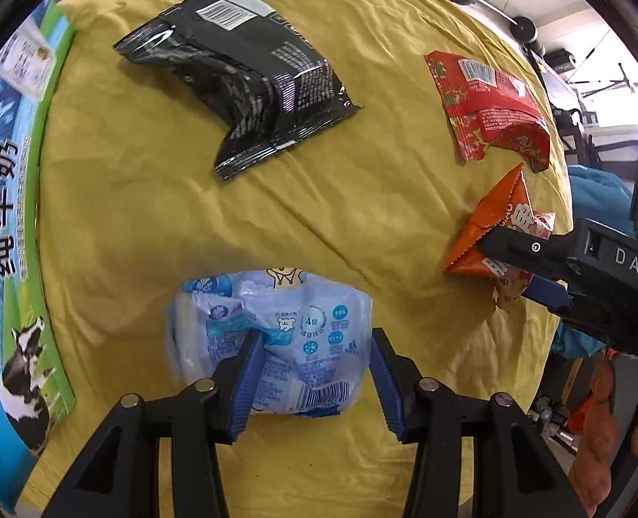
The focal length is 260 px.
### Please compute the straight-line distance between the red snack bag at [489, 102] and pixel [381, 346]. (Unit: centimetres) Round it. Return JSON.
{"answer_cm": 15}

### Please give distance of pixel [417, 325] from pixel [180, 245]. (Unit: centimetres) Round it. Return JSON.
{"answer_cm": 13}

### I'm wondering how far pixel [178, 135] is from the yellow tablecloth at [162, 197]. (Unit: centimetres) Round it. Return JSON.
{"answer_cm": 3}

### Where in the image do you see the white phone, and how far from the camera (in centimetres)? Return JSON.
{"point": null, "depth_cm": null}

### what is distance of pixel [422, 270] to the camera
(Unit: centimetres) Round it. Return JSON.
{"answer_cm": 14}

